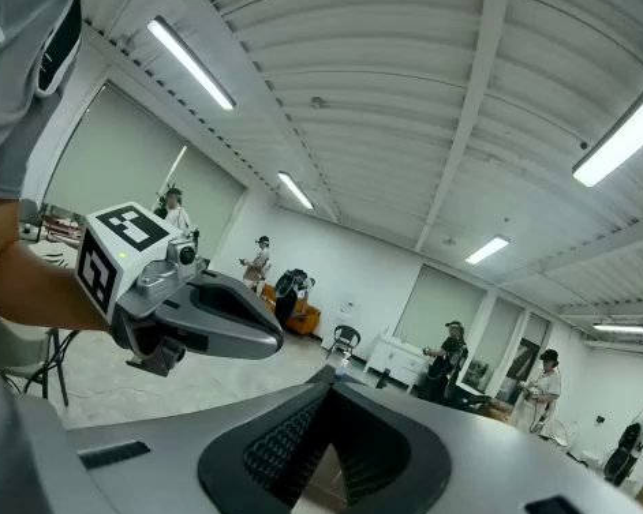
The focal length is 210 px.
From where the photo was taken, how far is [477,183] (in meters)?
1.829

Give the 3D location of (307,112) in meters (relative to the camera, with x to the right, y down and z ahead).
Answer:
(-0.162, -1.598, 2.085)

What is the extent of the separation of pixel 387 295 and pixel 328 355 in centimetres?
177.8

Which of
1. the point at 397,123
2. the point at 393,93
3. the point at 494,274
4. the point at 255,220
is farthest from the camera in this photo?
the point at 255,220

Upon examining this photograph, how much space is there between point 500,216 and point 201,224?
16.737 feet

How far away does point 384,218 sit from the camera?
3932mm

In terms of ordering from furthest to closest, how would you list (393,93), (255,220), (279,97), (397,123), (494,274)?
1. (255,220)
2. (494,274)
3. (279,97)
4. (397,123)
5. (393,93)

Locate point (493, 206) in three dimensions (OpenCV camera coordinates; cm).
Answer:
(197.7, -64.2, 196.7)

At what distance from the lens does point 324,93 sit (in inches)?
68.06

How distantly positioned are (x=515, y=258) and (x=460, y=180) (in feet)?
6.276

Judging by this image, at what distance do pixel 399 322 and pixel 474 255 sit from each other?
2.128 metres

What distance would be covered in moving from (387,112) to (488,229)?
2107 millimetres

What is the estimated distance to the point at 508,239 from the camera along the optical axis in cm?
186.1

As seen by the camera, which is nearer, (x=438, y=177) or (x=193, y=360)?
(x=193, y=360)

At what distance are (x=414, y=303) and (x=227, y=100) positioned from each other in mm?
4574

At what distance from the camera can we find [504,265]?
117.39 inches

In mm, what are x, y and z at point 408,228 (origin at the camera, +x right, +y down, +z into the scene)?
(1673, -576, 3808)

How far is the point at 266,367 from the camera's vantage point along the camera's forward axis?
2.369m

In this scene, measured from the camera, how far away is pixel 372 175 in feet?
9.058

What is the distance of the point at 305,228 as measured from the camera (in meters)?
5.108

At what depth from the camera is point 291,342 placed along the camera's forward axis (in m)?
3.578

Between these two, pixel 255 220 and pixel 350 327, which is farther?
pixel 255 220
